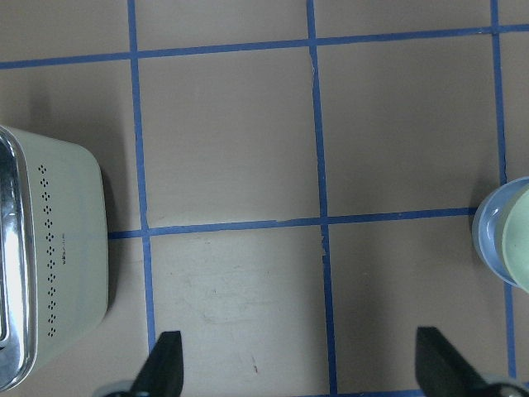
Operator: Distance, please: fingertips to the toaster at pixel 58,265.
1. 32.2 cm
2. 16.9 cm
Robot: 1.
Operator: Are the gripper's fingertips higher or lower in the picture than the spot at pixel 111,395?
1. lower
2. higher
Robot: 2.
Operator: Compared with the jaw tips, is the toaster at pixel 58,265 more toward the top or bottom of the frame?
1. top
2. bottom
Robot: 1.
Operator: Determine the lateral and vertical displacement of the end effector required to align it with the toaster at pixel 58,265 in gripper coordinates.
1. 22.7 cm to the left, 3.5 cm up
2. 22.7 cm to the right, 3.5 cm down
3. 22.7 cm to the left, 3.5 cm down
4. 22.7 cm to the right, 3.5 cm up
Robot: 3.
